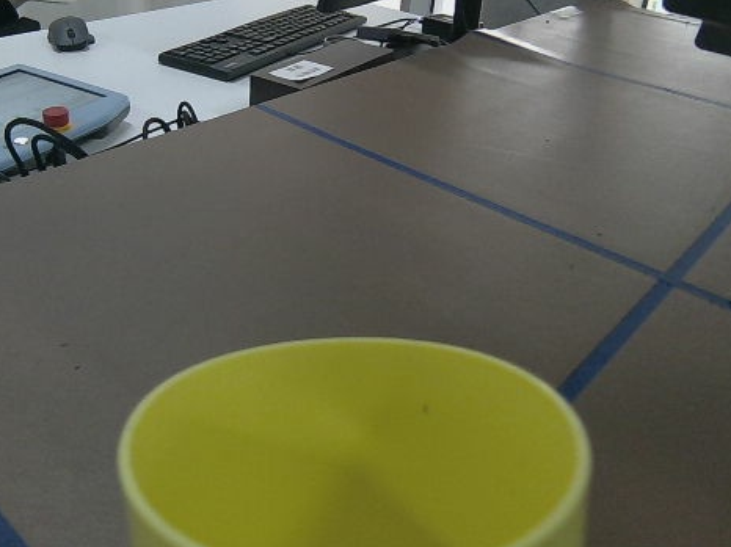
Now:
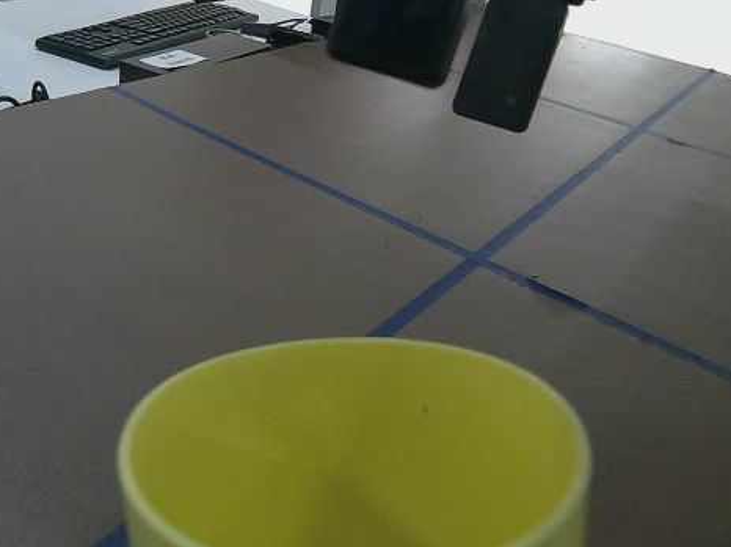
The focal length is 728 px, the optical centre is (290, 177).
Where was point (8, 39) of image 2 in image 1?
[132, 56]
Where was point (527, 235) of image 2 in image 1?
[716, 252]
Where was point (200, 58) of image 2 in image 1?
[326, 68]
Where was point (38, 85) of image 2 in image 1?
[184, 105]
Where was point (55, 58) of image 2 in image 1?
[180, 73]
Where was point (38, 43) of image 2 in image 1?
[161, 57]
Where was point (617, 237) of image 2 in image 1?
out of view
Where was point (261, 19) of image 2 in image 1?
[369, 21]
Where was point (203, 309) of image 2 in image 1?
[402, 340]
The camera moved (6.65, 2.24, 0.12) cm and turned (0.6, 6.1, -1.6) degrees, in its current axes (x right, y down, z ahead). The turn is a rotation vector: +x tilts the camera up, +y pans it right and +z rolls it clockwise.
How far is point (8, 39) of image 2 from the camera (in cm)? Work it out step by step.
In image 1: (132, 56)
Lens distortion: small
Without the rotation = (132, 56) rotated by (-0.6, -6.1, 1.6) degrees = (52, 55)
Shift in x = 52 - 8 = 44 px
Pixels from centre = 52 - 290 = -238 px
Depth = (focal length × move right - pixels from centre × move ahead) / shift = (728 × 6.65 - (-238) × 0.12) / 44 = (4841.2 - (-28.56)) / 44 = 4869.76 / 44 = 110.7 cm
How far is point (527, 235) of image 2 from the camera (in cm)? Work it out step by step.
In image 1: (716, 252)
Lens distortion: small
Without the rotation = (716, 252) rotated by (-0.6, -6.1, 1.6) degrees = (616, 266)
Shift in x = 616 - 527 = 89 px
Pixels from centre = 616 - 290 = 326 px
Depth = (focal length × move right - pixels from centre × move ahead) / shift = (728 × 6.65 - 326 × 0.12) / 89 = (4841.2 - 39.12) / 89 = 4802.08 / 89 = 54.0 cm
